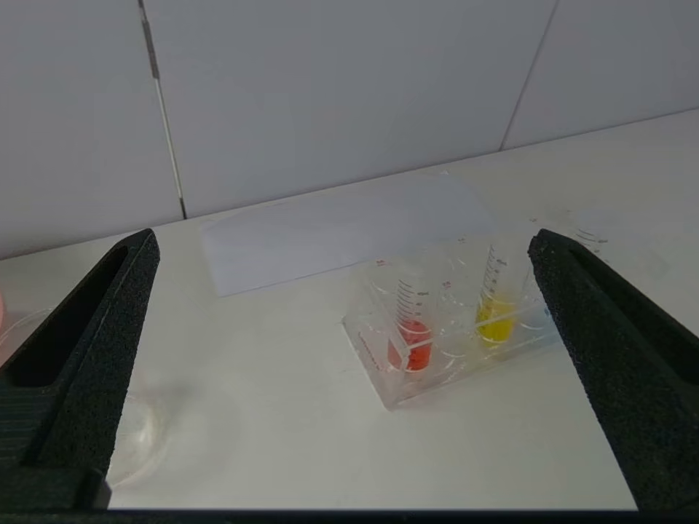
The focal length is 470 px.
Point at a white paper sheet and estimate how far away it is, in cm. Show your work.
Location: (286, 241)
Endpoints: (207, 259), (475, 195)
Apparent span = √((475 − 207)² + (259 − 195)²) = 276 px
Physical span ≈ 30.3 cm
Depth = focal length × physical span ÷ apparent span = 470 × 30.3 ÷ 276 = 51.6 cm
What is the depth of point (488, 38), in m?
0.471
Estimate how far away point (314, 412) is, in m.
0.356
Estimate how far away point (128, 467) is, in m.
0.324
